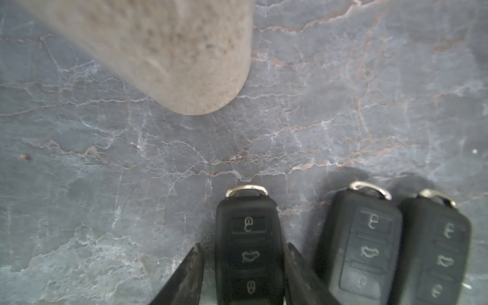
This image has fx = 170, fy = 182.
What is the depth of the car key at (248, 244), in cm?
7.9
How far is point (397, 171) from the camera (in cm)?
9.8
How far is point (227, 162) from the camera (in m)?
0.098
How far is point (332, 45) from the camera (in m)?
0.100
